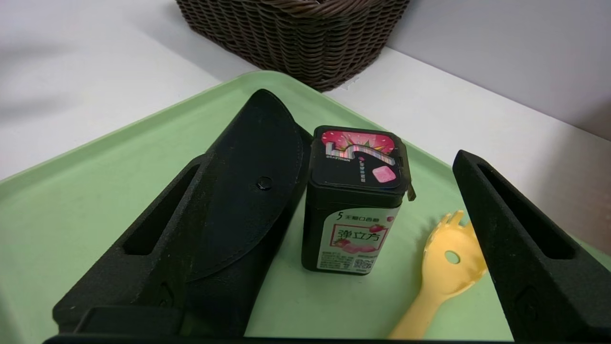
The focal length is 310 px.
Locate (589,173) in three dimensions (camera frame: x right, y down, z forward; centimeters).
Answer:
(23.8, -0.1, 25.9)

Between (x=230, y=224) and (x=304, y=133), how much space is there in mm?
98

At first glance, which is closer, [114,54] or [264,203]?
[264,203]

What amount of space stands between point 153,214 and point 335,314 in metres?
0.12

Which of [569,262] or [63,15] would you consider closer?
[569,262]

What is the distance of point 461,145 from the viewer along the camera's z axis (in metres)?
0.28

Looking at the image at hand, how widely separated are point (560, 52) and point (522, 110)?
2.32 inches

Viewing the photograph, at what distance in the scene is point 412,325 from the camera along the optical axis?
15.4 cm

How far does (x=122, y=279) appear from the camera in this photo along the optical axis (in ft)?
0.21

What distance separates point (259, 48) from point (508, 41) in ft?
0.82

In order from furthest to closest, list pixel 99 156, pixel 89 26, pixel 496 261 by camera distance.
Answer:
pixel 89 26
pixel 99 156
pixel 496 261

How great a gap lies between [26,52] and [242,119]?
0.31m

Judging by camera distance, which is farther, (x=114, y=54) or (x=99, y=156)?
(x=114, y=54)

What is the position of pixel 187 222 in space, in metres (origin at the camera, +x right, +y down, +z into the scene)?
(-0.034, 0.014, 0.089)

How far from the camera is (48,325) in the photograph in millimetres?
157

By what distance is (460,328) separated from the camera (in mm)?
166

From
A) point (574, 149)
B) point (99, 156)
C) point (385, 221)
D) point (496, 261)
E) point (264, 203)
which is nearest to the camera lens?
point (496, 261)

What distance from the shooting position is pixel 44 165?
8.51 inches

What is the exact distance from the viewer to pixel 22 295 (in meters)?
0.17

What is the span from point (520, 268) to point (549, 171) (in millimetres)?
237

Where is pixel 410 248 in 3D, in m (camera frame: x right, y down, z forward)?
(0.066, 0.047, 0.198)

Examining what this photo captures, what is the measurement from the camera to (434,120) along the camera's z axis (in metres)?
0.30

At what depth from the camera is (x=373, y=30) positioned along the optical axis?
296 millimetres
